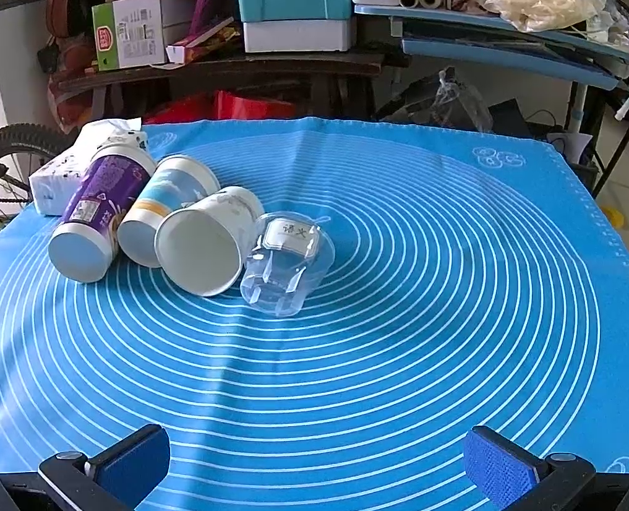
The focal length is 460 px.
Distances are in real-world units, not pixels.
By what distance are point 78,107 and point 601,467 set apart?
4.808 ft

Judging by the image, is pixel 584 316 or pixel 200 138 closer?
pixel 584 316

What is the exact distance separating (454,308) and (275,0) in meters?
0.957

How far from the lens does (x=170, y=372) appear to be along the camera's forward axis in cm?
25.9

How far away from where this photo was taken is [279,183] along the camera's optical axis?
0.466 metres

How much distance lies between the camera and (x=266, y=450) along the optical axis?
8.46 inches

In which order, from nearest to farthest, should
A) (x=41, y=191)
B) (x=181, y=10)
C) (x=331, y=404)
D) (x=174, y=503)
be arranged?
1. (x=174, y=503)
2. (x=331, y=404)
3. (x=41, y=191)
4. (x=181, y=10)

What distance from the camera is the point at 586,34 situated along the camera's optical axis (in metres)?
0.802

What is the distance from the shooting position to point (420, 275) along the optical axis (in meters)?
0.333

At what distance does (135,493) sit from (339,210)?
34.0 centimetres

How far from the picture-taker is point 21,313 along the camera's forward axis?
1.014 ft

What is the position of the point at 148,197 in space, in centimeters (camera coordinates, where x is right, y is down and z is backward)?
(-12.7, -4.8, -34.0)

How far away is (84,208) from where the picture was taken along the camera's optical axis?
325 millimetres

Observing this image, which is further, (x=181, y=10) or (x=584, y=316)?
(x=181, y=10)

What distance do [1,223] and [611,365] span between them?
97.5 cm

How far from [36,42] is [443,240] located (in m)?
1.429

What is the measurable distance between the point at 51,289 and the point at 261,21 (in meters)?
0.911

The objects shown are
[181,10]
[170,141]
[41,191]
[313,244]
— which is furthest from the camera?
[181,10]

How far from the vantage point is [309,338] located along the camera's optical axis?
28.2 centimetres

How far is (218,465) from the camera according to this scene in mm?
208

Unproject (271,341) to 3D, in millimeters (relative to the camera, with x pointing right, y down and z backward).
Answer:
(-26, 53, -281)

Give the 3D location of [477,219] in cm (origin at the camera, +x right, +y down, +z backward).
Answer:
(14.7, -3.5, -40.0)

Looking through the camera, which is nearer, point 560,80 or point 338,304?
point 338,304
